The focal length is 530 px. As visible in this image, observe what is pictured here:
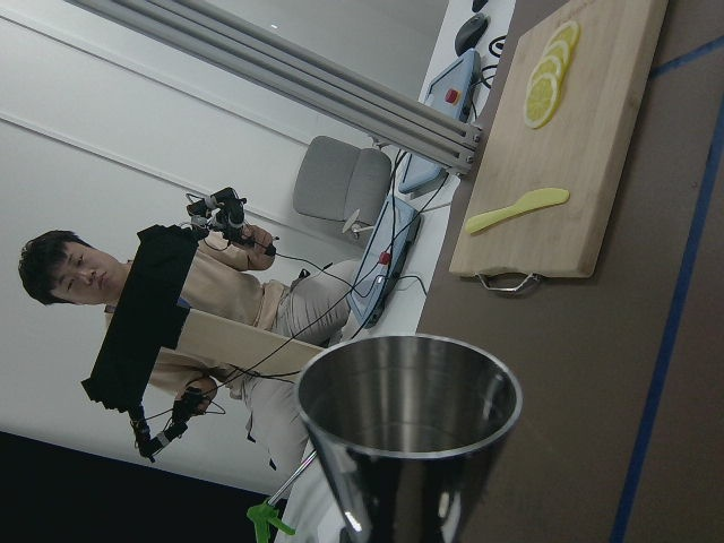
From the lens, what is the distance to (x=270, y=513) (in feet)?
3.927

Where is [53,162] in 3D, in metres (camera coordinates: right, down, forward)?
(-1.370, -0.498, 2.328)

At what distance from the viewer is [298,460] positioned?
142.0cm

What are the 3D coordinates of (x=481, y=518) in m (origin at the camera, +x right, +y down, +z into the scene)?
(0.106, 0.219, 0.470)

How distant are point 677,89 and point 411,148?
1.159 feet

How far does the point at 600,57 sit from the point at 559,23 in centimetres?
12.7

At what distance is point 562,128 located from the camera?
0.529 meters

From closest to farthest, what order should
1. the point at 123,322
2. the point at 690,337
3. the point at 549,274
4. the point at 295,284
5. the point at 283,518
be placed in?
1. the point at 690,337
2. the point at 549,274
3. the point at 123,322
4. the point at 283,518
5. the point at 295,284

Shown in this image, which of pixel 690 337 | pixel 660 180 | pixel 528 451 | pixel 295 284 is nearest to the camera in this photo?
pixel 690 337

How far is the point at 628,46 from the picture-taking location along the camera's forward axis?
18.67 inches

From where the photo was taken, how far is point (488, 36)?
1155 millimetres

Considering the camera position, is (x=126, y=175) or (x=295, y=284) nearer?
(x=295, y=284)

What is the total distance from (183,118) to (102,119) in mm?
355

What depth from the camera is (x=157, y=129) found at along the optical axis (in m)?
2.466

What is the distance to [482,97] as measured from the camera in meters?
1.055

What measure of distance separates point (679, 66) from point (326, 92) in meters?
0.397

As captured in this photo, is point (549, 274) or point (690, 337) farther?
point (549, 274)

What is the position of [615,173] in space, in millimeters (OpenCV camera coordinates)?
(216, -86, 448)

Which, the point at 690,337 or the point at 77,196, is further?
the point at 77,196

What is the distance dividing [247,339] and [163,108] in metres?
1.672

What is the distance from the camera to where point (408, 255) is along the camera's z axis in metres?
1.148

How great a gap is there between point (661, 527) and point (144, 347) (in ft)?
3.608

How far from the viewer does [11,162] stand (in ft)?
7.471
